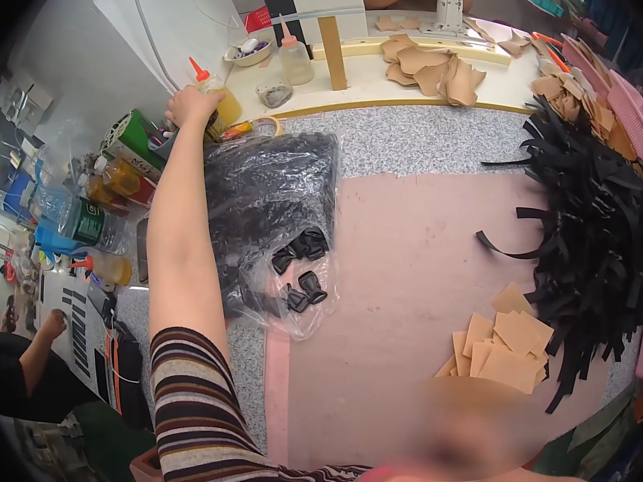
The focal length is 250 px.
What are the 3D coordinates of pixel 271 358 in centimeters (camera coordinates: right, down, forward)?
(-7.7, 17.5, 33.5)

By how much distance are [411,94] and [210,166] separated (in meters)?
0.408

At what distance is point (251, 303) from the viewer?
341mm

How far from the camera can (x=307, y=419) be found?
298mm

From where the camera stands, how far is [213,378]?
16.4 centimetres

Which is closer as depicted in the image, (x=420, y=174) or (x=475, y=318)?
(x=475, y=318)

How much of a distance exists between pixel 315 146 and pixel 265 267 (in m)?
0.203

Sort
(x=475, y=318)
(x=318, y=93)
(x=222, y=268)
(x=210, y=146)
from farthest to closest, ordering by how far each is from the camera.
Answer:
1. (x=318, y=93)
2. (x=210, y=146)
3. (x=222, y=268)
4. (x=475, y=318)

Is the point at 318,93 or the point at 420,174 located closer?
the point at 420,174

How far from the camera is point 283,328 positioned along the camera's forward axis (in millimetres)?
319

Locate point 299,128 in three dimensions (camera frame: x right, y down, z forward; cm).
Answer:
(-4.5, -22.0, 44.5)

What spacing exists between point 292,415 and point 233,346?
0.472 ft

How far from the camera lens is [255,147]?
14.73 inches

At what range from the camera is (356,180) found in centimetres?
38.7

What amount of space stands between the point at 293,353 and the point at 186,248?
0.214 metres

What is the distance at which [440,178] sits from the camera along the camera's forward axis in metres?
0.364

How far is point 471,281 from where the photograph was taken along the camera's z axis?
12.30 inches

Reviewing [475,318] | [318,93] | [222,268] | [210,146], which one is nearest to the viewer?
[475,318]

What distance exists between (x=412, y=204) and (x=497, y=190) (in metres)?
0.163

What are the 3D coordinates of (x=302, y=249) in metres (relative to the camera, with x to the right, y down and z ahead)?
(-0.028, 0.013, 0.359)

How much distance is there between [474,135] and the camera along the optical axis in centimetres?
37.4

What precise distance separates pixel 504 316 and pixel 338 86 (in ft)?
1.658
